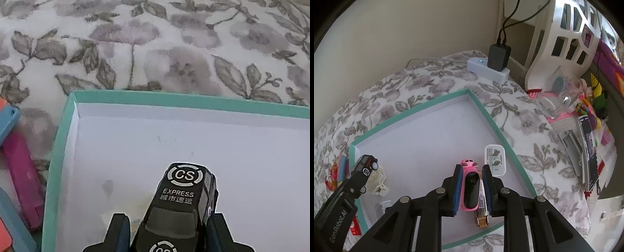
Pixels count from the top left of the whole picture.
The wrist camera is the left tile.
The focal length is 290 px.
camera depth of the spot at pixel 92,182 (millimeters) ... 200
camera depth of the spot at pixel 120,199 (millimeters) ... 195
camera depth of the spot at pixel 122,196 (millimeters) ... 197
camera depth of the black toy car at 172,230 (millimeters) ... 105
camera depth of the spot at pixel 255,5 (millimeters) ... 365
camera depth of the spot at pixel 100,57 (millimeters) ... 265
